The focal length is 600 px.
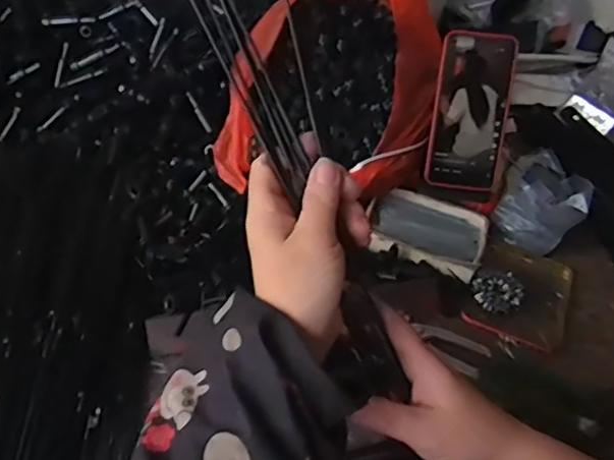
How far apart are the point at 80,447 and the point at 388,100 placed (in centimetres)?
44.8

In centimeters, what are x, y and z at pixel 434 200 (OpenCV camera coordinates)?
(14.4, -3.3, 68.2)

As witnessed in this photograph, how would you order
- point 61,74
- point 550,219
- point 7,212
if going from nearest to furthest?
point 7,212 → point 550,219 → point 61,74

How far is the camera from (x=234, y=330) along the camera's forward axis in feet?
1.07

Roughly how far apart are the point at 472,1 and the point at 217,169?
48.4 centimetres

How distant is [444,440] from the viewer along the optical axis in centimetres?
35.5

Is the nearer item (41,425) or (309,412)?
(309,412)

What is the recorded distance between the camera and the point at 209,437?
312mm

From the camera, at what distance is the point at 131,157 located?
656 millimetres

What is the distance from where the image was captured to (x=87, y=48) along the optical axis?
0.76 m

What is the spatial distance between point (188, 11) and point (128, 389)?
1.786 feet

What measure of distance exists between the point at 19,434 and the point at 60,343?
8.0 centimetres

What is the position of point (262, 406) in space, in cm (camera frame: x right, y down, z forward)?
(-2.3, 9.2, 31.3)

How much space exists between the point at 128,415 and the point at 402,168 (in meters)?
0.37

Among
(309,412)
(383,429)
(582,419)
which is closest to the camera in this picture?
(309,412)

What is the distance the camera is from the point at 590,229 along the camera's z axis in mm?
698

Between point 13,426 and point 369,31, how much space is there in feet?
1.76

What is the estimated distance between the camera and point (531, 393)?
0.55 m

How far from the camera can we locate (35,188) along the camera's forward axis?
0.62 metres

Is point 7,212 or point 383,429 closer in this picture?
point 383,429

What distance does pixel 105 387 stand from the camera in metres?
0.51

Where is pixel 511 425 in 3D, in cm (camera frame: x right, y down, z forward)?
(12.6, 12.1, 37.0)

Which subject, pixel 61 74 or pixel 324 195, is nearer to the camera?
pixel 324 195
